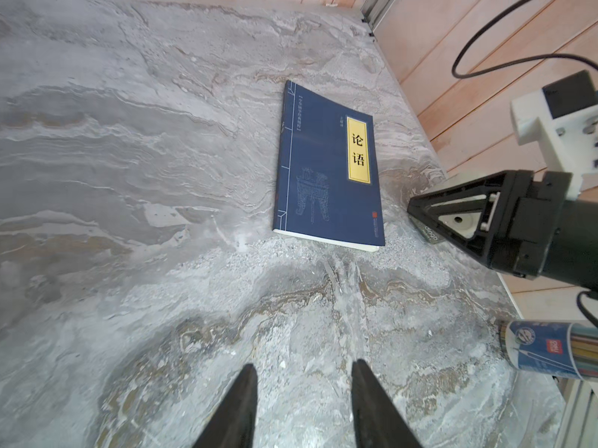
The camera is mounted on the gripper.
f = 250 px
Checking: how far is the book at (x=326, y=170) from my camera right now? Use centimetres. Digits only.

29.0

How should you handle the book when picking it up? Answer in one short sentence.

Grip it firmly across its closed covers so that it doesn't flop open or bend its pages.

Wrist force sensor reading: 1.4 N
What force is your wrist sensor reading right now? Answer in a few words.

1.4 N

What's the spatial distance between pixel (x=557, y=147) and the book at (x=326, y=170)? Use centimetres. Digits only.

19.1

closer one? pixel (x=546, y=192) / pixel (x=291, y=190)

pixel (x=546, y=192)

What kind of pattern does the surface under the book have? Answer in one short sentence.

It has a marble-like pattern of grey, white and brownish swirls and veins.

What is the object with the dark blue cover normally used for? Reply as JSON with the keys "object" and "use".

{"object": "book", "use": "reading"}

